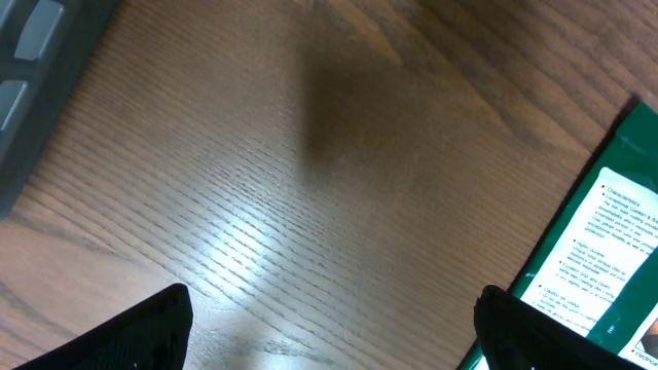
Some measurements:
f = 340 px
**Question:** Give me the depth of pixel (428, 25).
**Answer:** About 18.7 centimetres

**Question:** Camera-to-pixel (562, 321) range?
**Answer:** About 20.6 centimetres

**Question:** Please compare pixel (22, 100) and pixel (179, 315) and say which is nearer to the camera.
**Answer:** Pixel (179, 315)

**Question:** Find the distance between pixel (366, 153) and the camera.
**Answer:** About 19.8 centimetres

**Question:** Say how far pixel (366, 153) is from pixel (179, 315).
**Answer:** About 13.6 centimetres

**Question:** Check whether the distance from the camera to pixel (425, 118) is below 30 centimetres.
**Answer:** Yes

